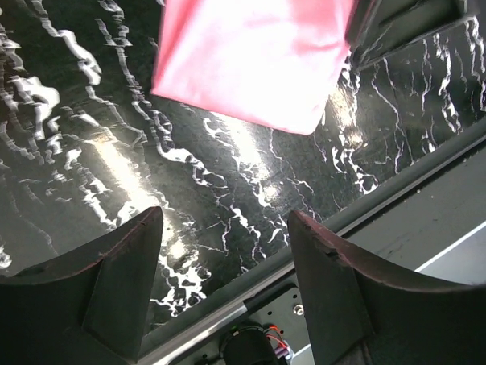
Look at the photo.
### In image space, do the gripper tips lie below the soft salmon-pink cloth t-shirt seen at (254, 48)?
Yes.

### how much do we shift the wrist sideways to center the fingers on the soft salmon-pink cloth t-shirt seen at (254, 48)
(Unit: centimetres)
My estimate is 2.5cm to the right.

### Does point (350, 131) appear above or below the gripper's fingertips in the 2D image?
Point (350, 131) appears above the gripper's fingertips in the 2D image.

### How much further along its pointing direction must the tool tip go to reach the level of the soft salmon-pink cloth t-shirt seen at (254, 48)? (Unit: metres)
0.215m or so.

